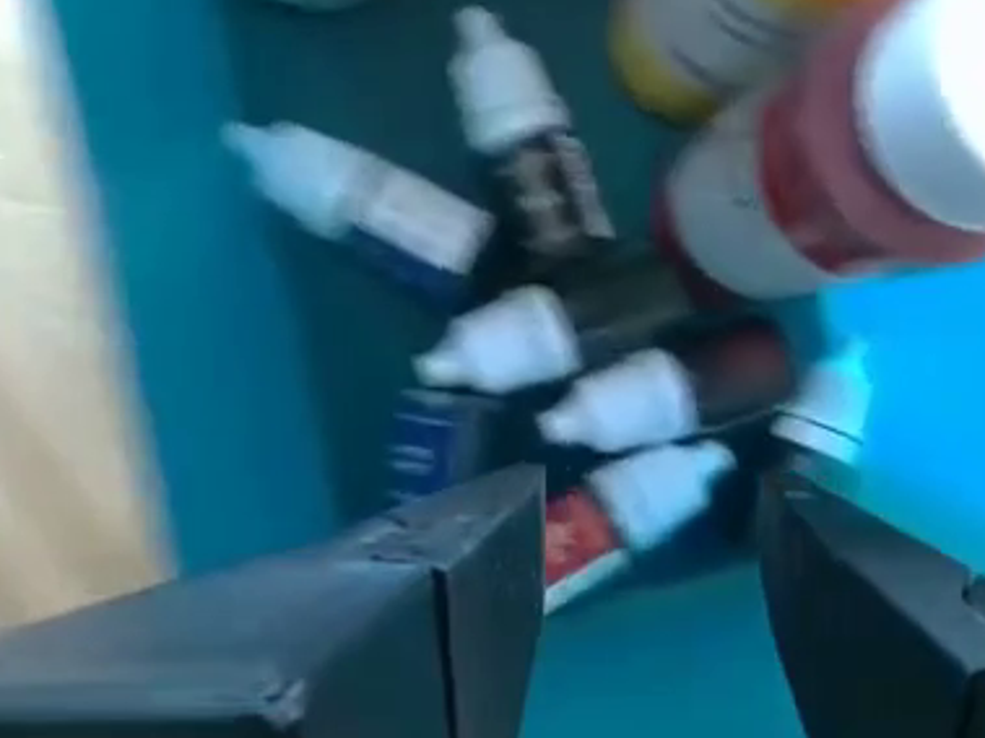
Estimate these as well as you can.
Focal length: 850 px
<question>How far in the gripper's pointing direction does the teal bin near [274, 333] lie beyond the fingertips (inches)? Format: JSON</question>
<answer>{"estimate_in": 2.2}</answer>
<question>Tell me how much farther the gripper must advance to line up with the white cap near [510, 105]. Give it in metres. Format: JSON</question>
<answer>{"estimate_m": 0.057}</answer>
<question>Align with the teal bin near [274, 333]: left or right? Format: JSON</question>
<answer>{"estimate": "left"}</answer>
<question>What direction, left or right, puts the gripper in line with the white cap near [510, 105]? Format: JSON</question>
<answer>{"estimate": "left"}</answer>
